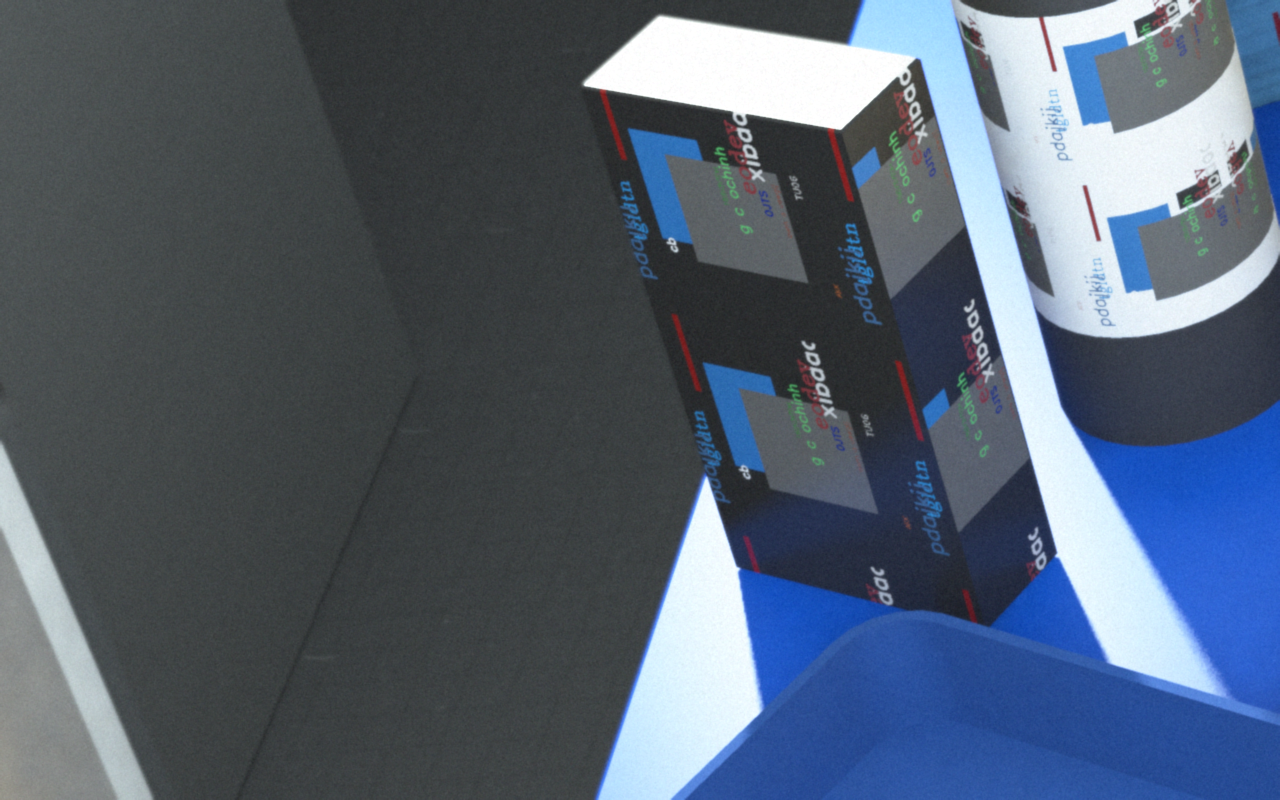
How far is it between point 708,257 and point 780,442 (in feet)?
0.210

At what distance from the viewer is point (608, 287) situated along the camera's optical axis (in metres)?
3.074

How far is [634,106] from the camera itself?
4.233 ft

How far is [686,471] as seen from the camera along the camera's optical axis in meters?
2.874

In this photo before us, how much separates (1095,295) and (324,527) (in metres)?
1.554

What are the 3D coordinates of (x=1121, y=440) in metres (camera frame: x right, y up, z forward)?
(0.143, -0.012, 1.390)

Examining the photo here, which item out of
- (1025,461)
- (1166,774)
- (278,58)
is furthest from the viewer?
(278,58)

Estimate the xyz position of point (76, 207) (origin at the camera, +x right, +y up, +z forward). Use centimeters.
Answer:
(-31.1, 10.6, 258.9)

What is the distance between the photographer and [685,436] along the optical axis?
9.532 feet

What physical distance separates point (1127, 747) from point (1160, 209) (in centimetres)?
17.1

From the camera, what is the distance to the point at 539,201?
125.54 inches

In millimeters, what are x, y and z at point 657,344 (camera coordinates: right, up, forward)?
(11, 36, 3001)

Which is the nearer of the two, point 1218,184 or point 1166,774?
point 1166,774

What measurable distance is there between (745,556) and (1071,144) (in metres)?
0.160

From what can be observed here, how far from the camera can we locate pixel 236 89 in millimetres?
2811

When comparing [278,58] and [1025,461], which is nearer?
[1025,461]

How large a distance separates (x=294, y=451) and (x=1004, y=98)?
154.6cm

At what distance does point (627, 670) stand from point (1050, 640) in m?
1.407

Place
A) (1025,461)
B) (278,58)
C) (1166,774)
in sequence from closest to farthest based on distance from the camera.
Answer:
(1166,774) → (1025,461) → (278,58)

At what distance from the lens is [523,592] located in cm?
281.5

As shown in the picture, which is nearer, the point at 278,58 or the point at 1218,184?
the point at 1218,184

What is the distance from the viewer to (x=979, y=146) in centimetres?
155.1

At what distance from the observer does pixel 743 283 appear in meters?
1.307
